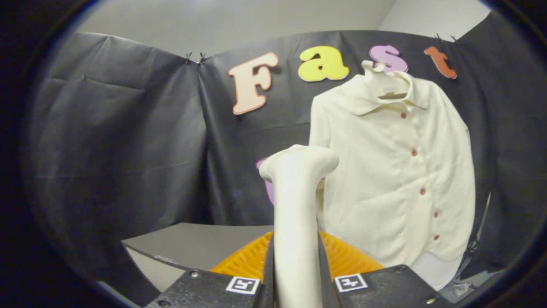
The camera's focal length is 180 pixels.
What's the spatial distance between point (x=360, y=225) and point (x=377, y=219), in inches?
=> 1.5 inches.
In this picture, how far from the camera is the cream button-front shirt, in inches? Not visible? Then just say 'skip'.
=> 12.1 inches.
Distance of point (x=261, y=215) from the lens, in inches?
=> 28.4 inches.
